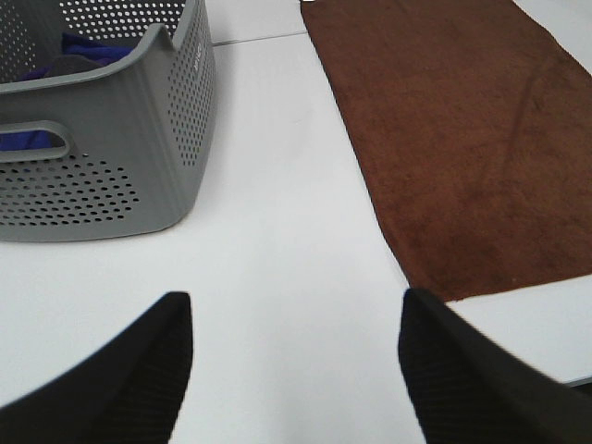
(1) point (208, 253) vs point (125, 428), which is further away
Solution: I think point (208, 253).
(2) Let me check the distance from point (50, 323) to point (131, 144).
Solution: approx 17.4 centimetres
(3) Guess how far point (50, 323) is from the lens.
Solution: Roughly 40.0 centimetres.
(4) Straight-line distance, point (159, 64) to point (32, 71)?
Solution: approx 33.2 centimetres
(5) How far do you reckon point (125, 428) is from point (208, 253)?
Solution: I get 36.9 centimetres.
(6) What is the distance between the camera and point (268, 368)?
Solution: Its depth is about 36.4 centimetres.
(7) Which is closer to the camera if you compare point (131, 144) and point (32, 71)?
Solution: Point (131, 144) sits closer.
(8) What's the distance to point (159, 64) from the camera position?
Solution: 36.9 centimetres.
